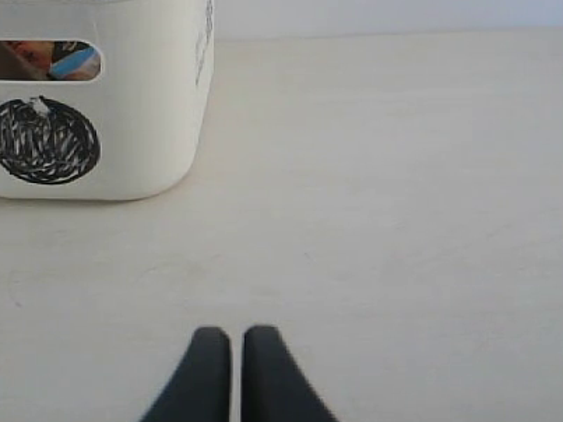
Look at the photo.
Query: So how far away from us is the surface at (256,354) in this picture? Measure in cm. Roughly is fine. Just the number.
Result: 10
Query: Quick one: the surface at (254,166) nearer the lens than the surface at (69,84)?
Result: no
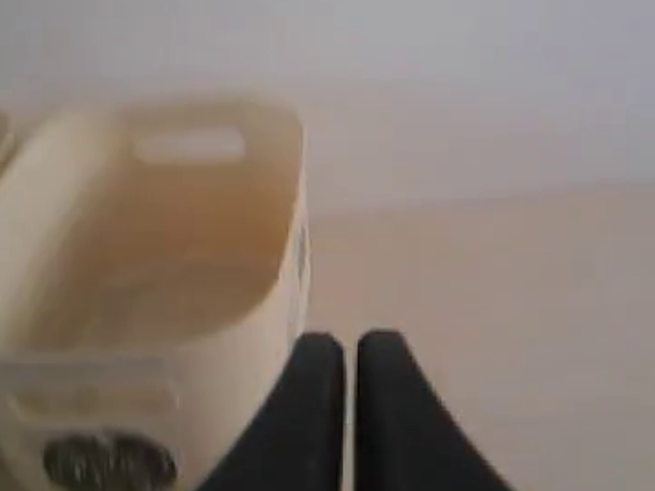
Query: So how far away from us is the surface at (13,464) in this picture? Measure in cm. Roughly is fine. Just the number.
Result: 49
Query: Quick one: the surface at (145,187) nearer the lens than the surface at (6,371)?
Result: no
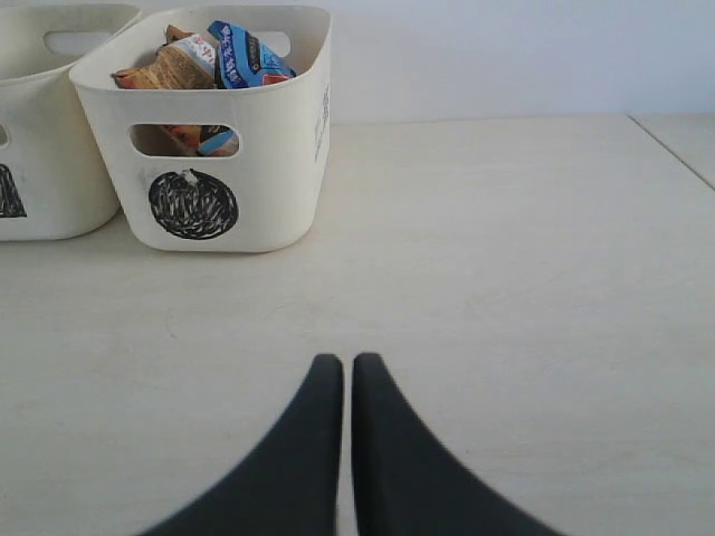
Query: So how far away from us is the surface at (275,152) in this picture? Measure in cm. Roughly is fine. Just the number.
Result: 40
Query: Quick one: the surface at (261,309) nearer the lens than the surface at (348,482)?
Result: no
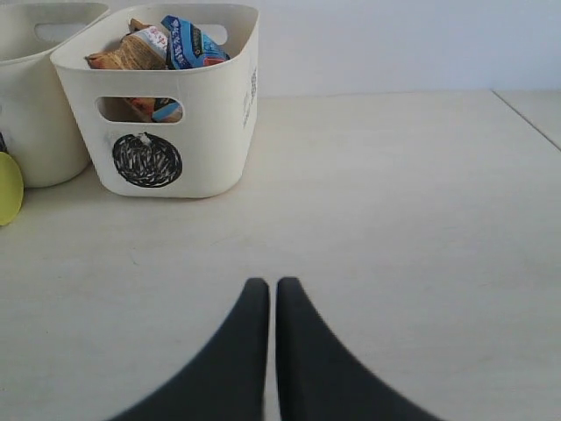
Query: So how far away from us is the surface at (254,230) in this picture? Measure in cm. Roughly is fine. Just the number.
Result: 41
Query: Quick one: the surface at (217,116) nearer the lens than the surface at (255,64)?
Result: yes
